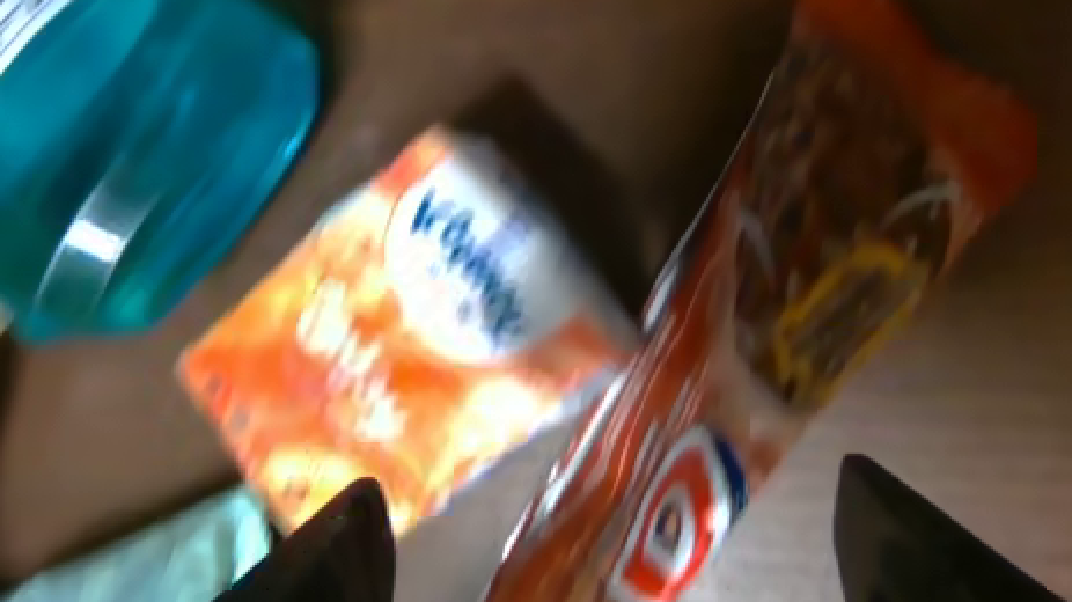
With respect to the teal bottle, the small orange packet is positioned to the right in the frame.
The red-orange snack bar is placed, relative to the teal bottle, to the right in this shot.
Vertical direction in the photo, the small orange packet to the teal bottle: up.
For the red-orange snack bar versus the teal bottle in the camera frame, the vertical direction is down.
